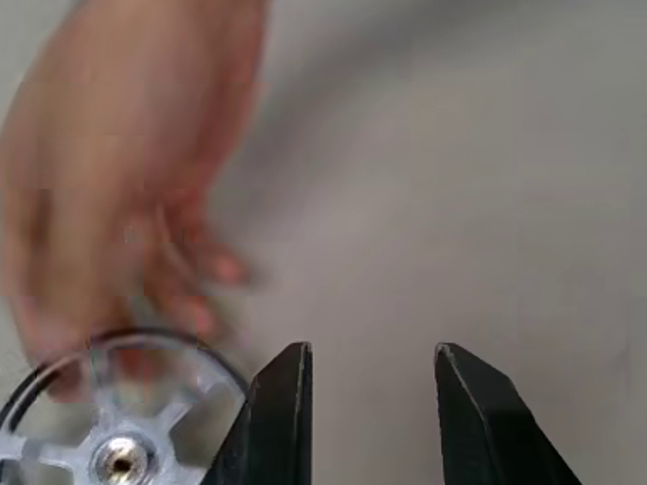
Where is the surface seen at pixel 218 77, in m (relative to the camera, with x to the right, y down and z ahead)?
(-0.030, -0.046, 0.186)

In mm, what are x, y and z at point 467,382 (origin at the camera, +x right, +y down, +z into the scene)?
(19, 18, 86)

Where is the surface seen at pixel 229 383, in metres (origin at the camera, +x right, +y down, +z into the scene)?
(-0.026, 0.039, 0.182)

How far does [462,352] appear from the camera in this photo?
9.6cm

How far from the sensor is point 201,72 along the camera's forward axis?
0.178 meters

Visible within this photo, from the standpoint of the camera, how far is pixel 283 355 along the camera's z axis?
0.094m

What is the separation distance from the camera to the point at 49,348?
190 mm

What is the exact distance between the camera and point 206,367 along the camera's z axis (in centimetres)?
18.7

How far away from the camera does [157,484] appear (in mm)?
161

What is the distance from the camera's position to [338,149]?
0.253m

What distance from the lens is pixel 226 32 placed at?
0.596ft

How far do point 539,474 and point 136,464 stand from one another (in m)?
0.124

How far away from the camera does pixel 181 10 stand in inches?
6.65
